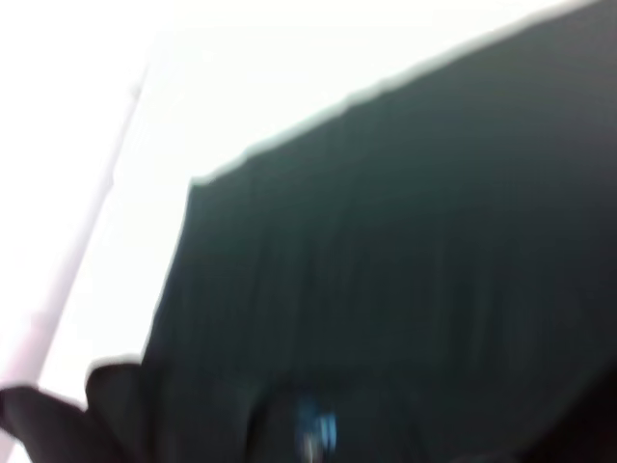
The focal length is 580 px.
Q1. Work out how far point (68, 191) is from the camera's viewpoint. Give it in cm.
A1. 89.2 centimeters.

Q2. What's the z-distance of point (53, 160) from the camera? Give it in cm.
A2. 88.1 centimeters.

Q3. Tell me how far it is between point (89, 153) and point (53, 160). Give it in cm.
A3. 5.7 centimeters.

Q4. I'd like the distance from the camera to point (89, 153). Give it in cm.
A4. 92.1 centimeters.

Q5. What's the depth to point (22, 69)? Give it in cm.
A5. 85.3 centimeters.

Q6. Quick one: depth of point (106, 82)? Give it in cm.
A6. 95.8 centimeters.

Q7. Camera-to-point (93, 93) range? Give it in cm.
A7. 94.0 centimeters.

